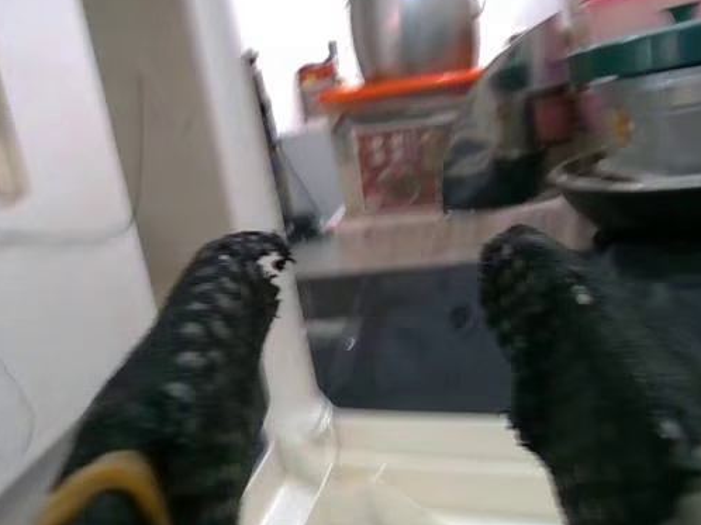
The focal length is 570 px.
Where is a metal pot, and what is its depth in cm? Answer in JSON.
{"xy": [413, 10], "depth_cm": 108.5}
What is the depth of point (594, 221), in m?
0.826
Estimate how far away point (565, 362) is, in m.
0.074
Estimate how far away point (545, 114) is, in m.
1.100
